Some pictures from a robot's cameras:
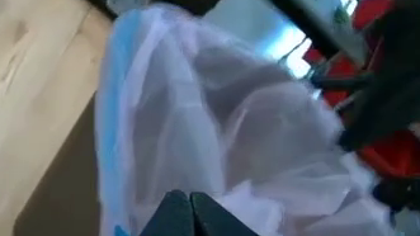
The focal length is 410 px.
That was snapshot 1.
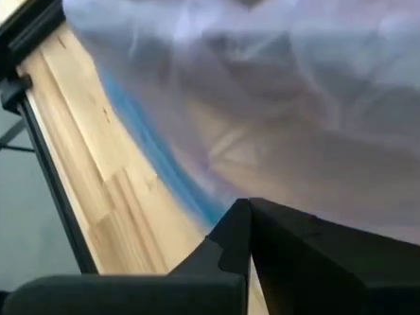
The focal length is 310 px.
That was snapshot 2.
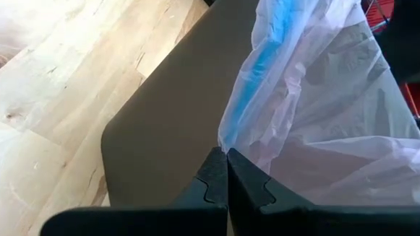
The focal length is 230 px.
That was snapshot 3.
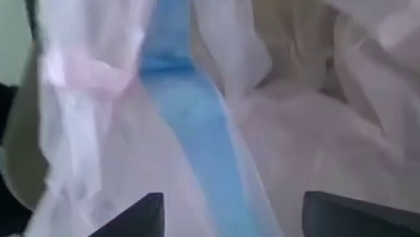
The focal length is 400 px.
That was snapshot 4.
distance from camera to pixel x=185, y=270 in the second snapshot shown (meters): 0.060
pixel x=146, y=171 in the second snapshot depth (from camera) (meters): 0.347
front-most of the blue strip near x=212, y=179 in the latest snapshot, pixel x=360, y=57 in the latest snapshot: blue strip near x=212, y=179 in the latest snapshot
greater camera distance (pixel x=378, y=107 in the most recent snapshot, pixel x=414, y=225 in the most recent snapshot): pixel x=378, y=107 in the most recent snapshot
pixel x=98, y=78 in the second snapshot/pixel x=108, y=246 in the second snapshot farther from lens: pixel x=98, y=78 in the second snapshot
